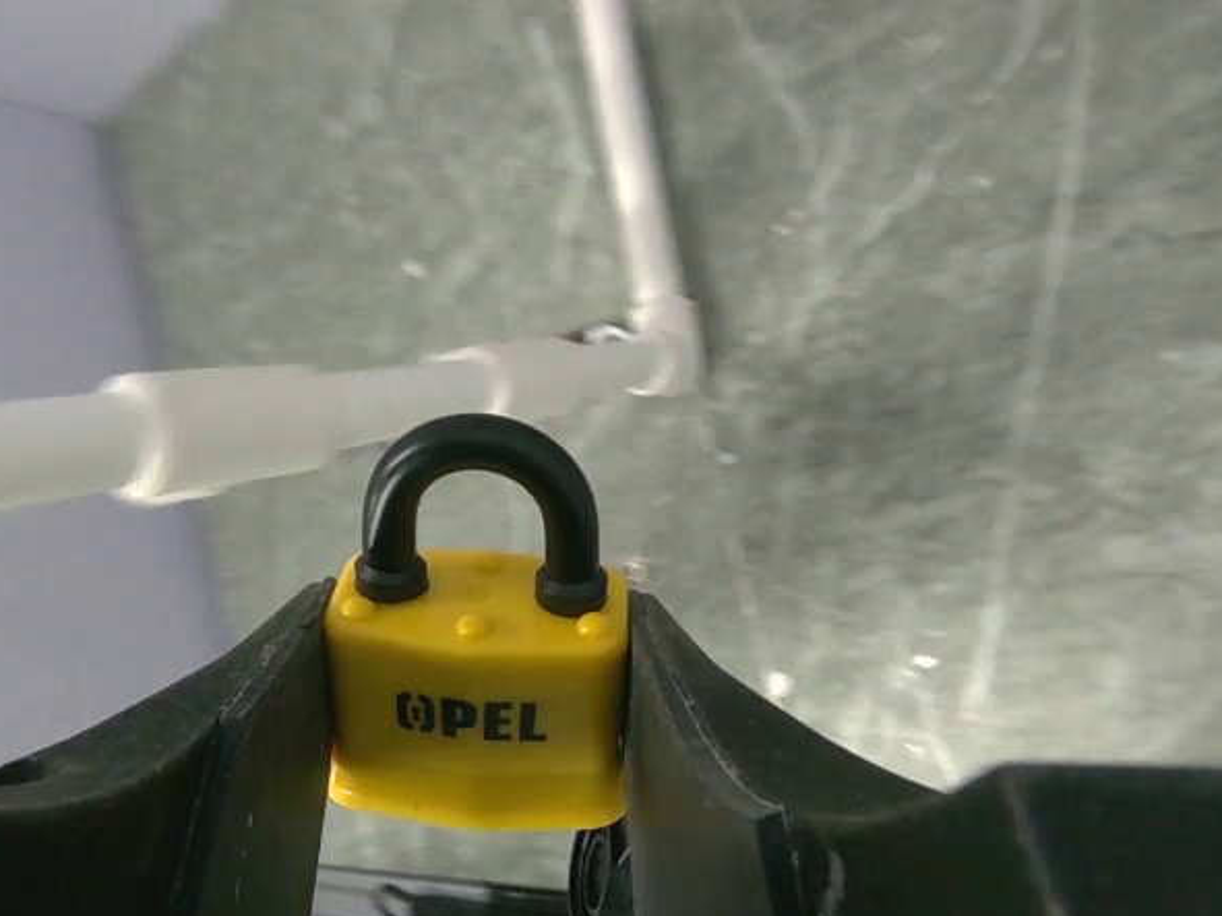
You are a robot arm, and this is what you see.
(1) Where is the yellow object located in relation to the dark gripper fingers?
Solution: The yellow object is held between the two dark gripper fingers.
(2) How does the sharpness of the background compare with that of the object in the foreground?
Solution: The background is noticeably blurrier than the object in the foreground.
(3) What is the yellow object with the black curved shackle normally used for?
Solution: It is normally used to lock or secure items such as gates, lockers or chains.
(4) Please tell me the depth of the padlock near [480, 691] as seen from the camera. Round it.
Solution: about 5 inches
